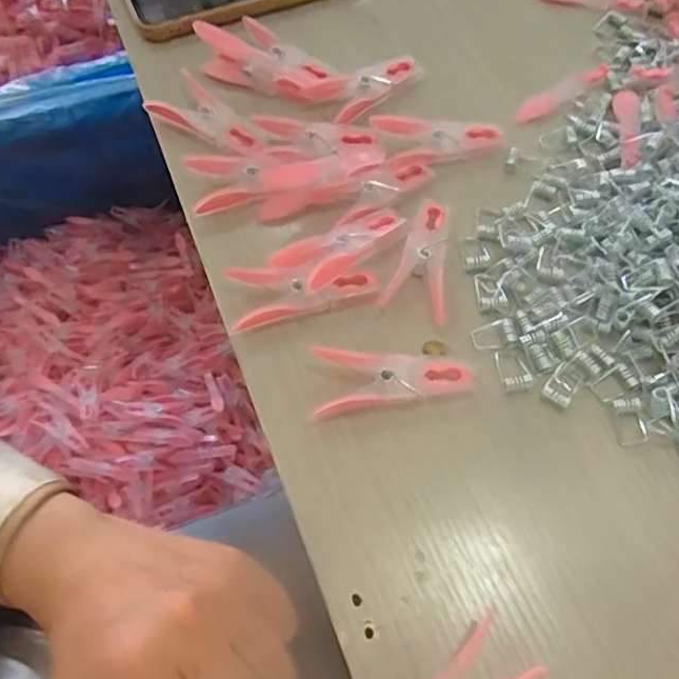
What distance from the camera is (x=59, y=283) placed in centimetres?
95.1

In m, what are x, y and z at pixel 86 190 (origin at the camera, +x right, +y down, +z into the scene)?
(-0.383, -0.225, 1.026)

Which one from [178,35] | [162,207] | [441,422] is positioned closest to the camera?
[441,422]

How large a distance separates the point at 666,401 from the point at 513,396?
7.2 centimetres

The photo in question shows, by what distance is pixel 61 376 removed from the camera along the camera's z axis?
86.5 centimetres

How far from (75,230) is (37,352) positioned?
0.773ft

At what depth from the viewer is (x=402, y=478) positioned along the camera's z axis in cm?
29.9

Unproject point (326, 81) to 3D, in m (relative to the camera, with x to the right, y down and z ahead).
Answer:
(-0.007, -0.157, 0.408)

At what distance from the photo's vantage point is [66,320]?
0.92 m

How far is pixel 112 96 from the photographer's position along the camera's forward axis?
0.94 m

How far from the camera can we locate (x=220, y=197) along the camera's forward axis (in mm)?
367

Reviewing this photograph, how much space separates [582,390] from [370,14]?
312 mm

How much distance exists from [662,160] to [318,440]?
24.3cm

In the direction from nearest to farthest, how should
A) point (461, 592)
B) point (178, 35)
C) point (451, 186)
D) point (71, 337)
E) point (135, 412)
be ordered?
point (461, 592)
point (451, 186)
point (178, 35)
point (135, 412)
point (71, 337)

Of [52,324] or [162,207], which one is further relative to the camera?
[162,207]

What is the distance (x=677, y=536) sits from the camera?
0.28 meters

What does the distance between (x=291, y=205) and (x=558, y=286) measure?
0.15 m

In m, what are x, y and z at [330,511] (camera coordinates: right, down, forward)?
(-0.004, 0.078, 0.290)

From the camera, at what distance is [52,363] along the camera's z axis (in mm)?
861

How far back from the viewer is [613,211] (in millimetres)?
353

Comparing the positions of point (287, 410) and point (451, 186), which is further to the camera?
point (451, 186)

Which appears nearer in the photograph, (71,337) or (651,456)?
(651,456)

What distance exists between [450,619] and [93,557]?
0.15m
